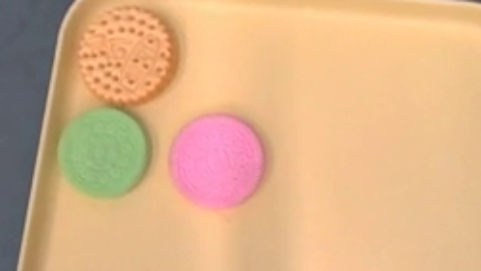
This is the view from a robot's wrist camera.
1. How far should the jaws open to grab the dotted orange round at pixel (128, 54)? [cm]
4.8 cm.
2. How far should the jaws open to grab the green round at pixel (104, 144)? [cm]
4.4 cm.
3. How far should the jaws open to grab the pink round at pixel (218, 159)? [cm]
4.4 cm.
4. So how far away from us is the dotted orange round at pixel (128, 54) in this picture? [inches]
14.1 in.
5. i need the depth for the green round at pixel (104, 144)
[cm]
35.9 cm.
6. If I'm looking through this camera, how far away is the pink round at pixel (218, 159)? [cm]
35.1 cm.
